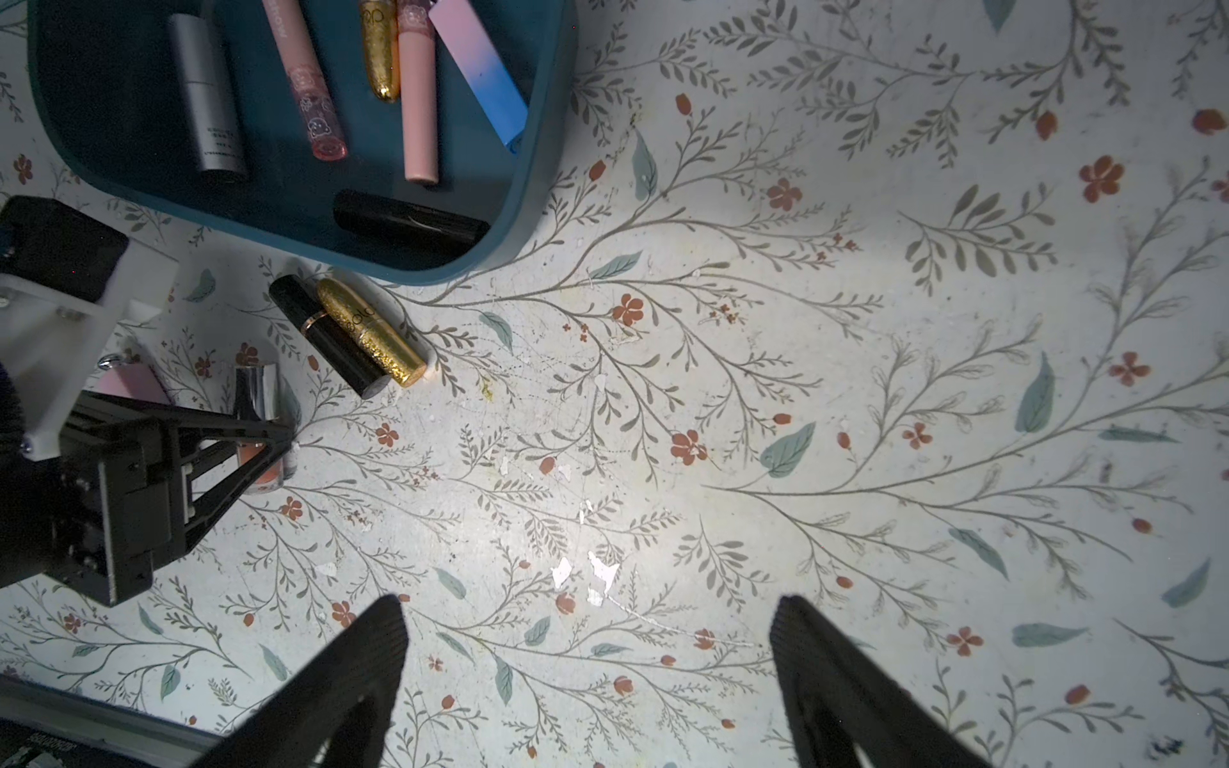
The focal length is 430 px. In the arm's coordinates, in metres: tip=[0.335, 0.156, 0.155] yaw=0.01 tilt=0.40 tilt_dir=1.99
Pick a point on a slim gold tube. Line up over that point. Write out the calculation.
Slim gold tube: at (356, 315)
Spot straight below the gripper: (642, 450)
Offset right in the picture ~ -0.156 m
Offset up in the picture ~ 0.067 m
Picture right, in the arm's axes = (cos(yaw), sin(yaw)) = (cos(0.01), sin(0.01)) = (1.000, 0.010)
Picture up, in the arm's axes = (-sin(yaw), cos(yaw)) = (-0.010, 1.000)
Move = offset right * picture right + offset up * picture up = -0.156 * (1.000, 0.010) + 0.067 * (-0.010, 1.000) = (-0.157, 0.065) m
New position = tip + move = (0.335, 0.156) + (-0.157, 0.065) = (0.178, 0.221) m
Distance to move = sqrt((-0.157)**2 + 0.065**2) = 0.170 m
Lined up before moving (within 0.02 m)? 0.170 >= 0.02, so no
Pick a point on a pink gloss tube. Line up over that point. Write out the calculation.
Pink gloss tube: at (292, 41)
Spot straight below the gripper: (642, 450)
Offset right in the picture ~ -0.180 m
Offset up in the picture ~ 0.197 m
Picture right, in the arm's axes = (cos(yaw), sin(yaw)) = (cos(0.01), sin(0.01)) = (1.000, 0.010)
Picture up, in the arm's axes = (-sin(yaw), cos(yaw)) = (-0.010, 1.000)
Move = offset right * picture right + offset up * picture up = -0.180 * (1.000, 0.010) + 0.197 * (-0.010, 1.000) = (-0.182, 0.195) m
New position = tip + move = (0.335, 0.156) + (-0.182, 0.195) = (0.153, 0.351) m
Distance to move = sqrt((-0.182)**2 + 0.195**2) = 0.267 m
Lined up before moving (within 0.02 m)? 0.267 >= 0.02, so no
